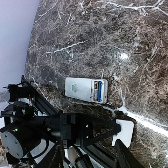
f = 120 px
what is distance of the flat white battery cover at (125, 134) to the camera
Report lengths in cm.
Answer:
21.0 cm
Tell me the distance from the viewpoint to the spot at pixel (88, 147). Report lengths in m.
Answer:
0.301 m
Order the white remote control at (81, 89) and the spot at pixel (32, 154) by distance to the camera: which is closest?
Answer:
the white remote control at (81, 89)
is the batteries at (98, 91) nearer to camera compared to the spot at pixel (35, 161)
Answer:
yes
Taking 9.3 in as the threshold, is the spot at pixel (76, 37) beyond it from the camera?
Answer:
yes
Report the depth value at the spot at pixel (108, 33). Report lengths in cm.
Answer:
25.7 cm
